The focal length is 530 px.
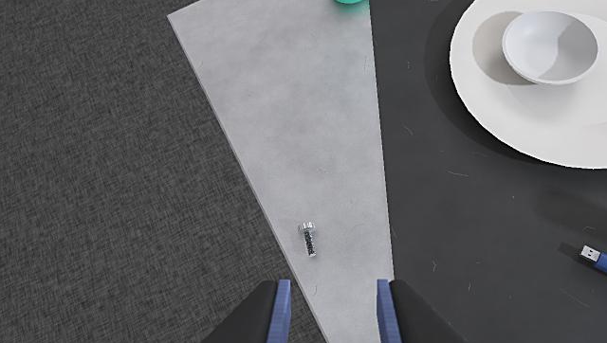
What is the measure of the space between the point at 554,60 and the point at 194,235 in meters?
0.89

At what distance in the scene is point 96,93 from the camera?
1407 millimetres

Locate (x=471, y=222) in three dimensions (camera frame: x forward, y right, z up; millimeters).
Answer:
(421, 137, -41)

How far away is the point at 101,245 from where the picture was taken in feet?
3.96

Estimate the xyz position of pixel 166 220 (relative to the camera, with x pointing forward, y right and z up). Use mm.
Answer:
(1211, -309, -111)

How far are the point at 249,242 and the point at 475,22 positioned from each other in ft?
2.55

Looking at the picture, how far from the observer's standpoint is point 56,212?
126.6 cm

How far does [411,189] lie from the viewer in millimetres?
442

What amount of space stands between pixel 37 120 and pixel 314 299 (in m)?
1.22

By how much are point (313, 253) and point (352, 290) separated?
0.04 meters

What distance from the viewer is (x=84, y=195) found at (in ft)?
4.18

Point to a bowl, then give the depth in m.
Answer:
(551, 46), 0.471 m

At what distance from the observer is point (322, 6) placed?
0.55 m

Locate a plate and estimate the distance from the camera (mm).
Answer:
(606, 105), 442 mm

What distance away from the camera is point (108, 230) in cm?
122.3

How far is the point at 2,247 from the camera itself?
49.13 inches

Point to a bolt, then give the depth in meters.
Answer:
(307, 232), 0.432 meters
